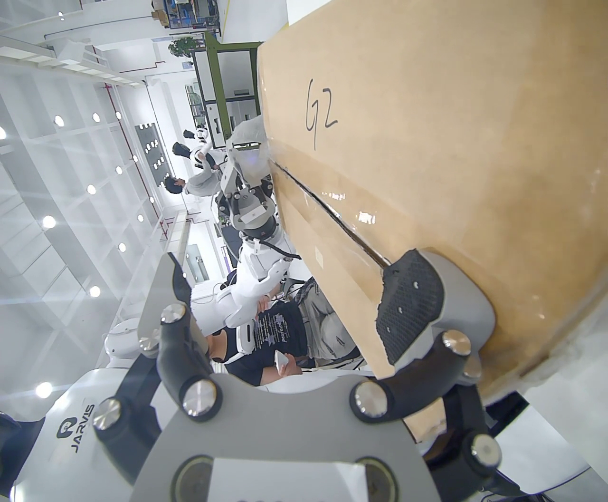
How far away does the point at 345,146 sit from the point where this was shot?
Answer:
roughly 13.7 centimeters
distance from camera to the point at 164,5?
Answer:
roughly 413.7 centimeters
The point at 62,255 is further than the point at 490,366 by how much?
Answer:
roughly 385.9 centimeters
